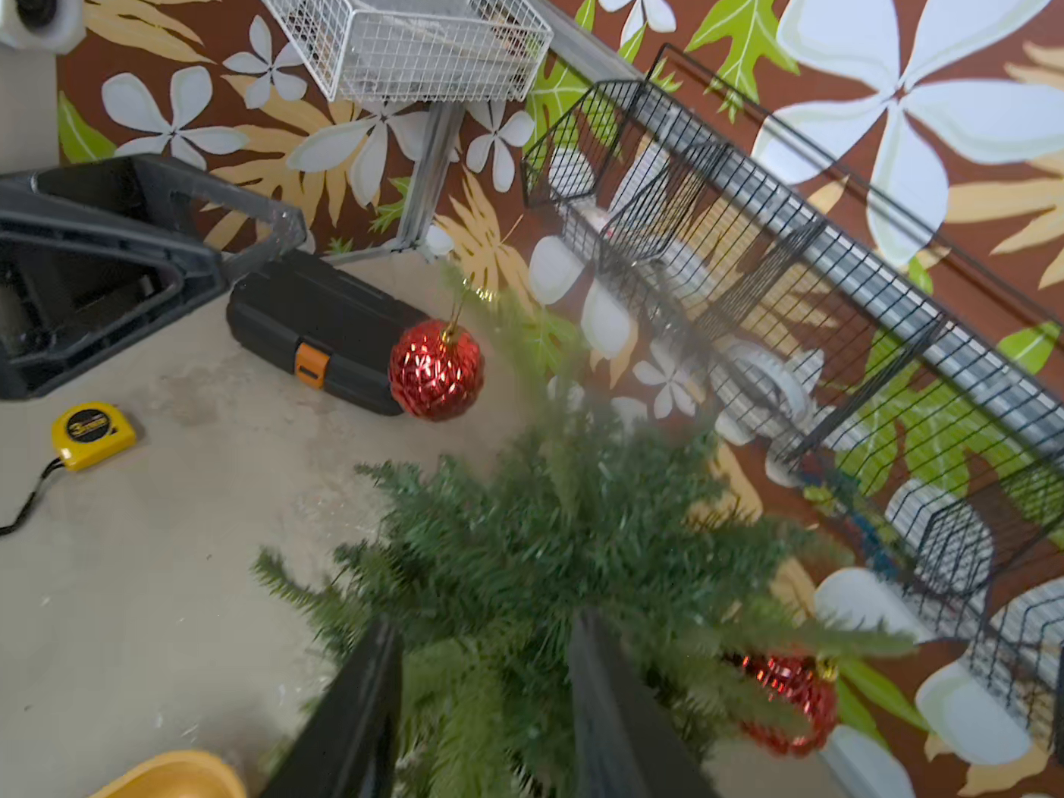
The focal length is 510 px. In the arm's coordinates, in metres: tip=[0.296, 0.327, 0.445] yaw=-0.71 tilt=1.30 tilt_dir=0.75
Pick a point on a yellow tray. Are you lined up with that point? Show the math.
Yellow tray: at (187, 773)
Where the gripper would land if it went straight down: below the image
Error right in the image ≈ -0.076 m
Error up in the image ≈ 0.030 m
Image right, in the arm's axes = (cos(yaw), sin(yaw)) = (cos(-0.71), sin(-0.71)) = (0.758, -0.652)
Image up, in the arm's axes = (-sin(yaw), cos(yaw)) = (0.652, 0.758)
Move = error right · image right + error up · image up = -0.076 · (0.758, -0.652) + 0.030 · (0.652, 0.758) = (-0.038, 0.072) m
Goal = tip + move = (0.296, 0.327) + (-0.038, 0.072) = (0.258, 0.399) m
Length of the move = √((-0.038)² + 0.072²) = 0.081 m
Lined up (within 0.02 m)? 0.081 ≥ 0.02, so no
